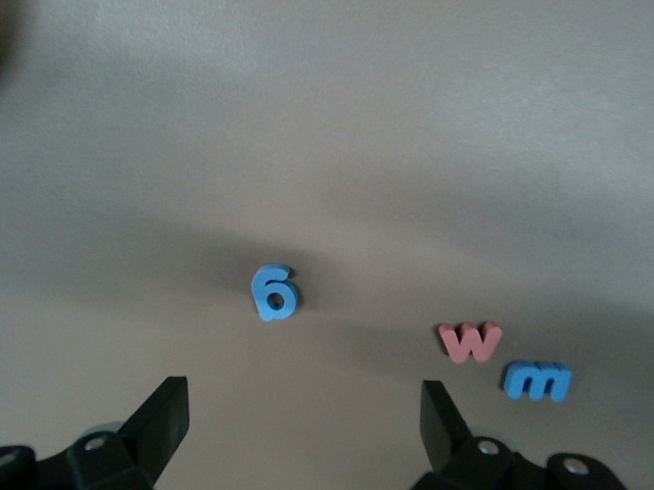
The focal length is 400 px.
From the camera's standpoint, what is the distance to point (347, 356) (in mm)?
254

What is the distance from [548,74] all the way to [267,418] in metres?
0.265

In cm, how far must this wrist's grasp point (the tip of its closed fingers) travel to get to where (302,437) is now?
13.3

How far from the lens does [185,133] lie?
20.9 cm

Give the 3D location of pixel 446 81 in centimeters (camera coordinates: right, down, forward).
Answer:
(5.8, -8.4, 19.8)

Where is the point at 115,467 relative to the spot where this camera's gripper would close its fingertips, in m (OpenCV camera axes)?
(-0.040, -0.011, -0.072)

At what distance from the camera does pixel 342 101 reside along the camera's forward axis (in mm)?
202

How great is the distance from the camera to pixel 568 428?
0.269 meters

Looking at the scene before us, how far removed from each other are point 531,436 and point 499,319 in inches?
3.90

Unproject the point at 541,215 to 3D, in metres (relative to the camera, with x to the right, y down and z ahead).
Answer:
(0.118, -0.019, 0.220)

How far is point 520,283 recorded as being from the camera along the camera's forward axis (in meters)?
0.234

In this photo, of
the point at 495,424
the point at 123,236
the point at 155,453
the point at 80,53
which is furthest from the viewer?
the point at 495,424

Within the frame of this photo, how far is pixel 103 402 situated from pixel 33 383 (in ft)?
0.158

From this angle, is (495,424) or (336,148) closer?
(336,148)

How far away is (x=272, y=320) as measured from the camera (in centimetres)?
24.6

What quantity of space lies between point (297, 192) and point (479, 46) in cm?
11.6

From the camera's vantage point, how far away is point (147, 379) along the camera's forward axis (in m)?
0.263

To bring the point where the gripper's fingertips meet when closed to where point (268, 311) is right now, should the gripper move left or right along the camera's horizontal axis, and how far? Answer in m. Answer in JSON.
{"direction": "left", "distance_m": 0.026}

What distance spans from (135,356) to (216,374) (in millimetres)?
54

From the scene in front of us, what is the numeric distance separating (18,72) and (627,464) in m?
0.449

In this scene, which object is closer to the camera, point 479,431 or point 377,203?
point 377,203

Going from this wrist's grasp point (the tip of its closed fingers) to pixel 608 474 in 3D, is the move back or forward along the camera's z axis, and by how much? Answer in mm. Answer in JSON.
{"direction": "back", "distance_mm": 70}

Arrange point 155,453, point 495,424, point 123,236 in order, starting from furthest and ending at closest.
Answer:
point 495,424 > point 123,236 > point 155,453

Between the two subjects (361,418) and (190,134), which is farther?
(361,418)

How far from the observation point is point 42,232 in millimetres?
230

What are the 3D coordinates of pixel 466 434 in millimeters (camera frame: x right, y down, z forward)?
(40, 54, 115)

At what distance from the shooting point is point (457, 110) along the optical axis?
7.95 inches
